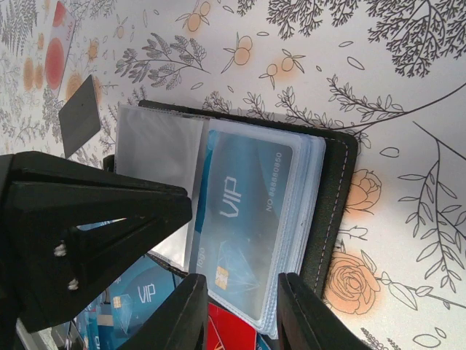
Would it be accurate to say the red credit card located at (231, 335) is farther from the camera than the black card located at (79, 113)?
No
To make space for a caption beside the black card located at (79, 113), away from the blue VIP card located at (246, 171), should the image be padded on the right or left edge?
Left
A hand sweeping in sideways from the left side of the frame would come level with which one first, the blue VIP card located at (246, 171) or the black card located at (79, 113)?
The black card
If this were one lens of a stereo pair, which would show the larger disparity between left and right images: the red credit card located at (231, 335) or the black card located at (79, 113)?
The red credit card
